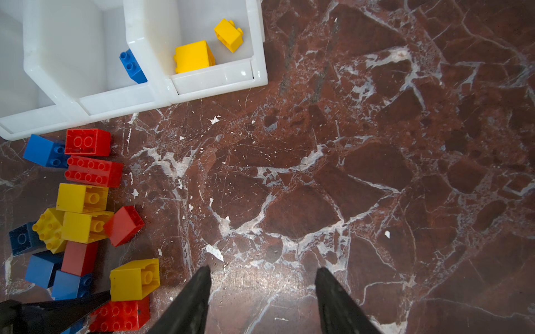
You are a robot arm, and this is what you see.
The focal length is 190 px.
If you tore the picture into two strips with a vertical tear separating the yellow lego at column 194, row 57 from the blue lego at column 45, row 151, which strip would the yellow lego at column 194, row 57 be on, the left or right strip?

right

With respect to the red lego at column 88, row 142, does a rightward slide of the gripper in the camera image move it toward it or away from it?

away from it

If someone pokes the right side of the yellow lego at column 194, row 57 from the camera's perspective, does it slide closer or farther with respect to the blue lego at column 45, row 151?

closer

